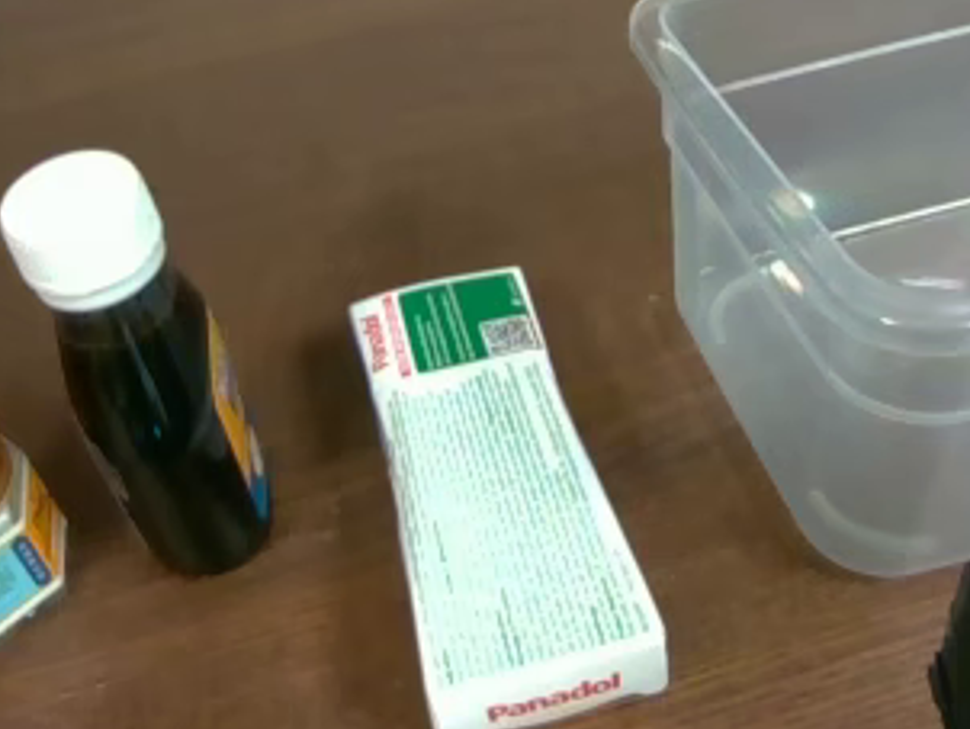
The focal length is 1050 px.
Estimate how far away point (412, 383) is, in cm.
27.3
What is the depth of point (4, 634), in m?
0.265
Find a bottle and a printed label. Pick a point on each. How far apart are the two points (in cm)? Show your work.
Bottle: pixel (139, 335), depth ≈ 22.1 cm
Printed label: pixel (239, 431), depth ≈ 25.7 cm
Offset in the image plane ≈ 3.0 cm
Depth offset = 25.7 − 22.1 = 3.6 cm
Total distance = √(offset in the image plane² + depth offset²) = √(3.0² + 3.6²) = 4.7 cm
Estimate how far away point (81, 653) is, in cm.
25.9
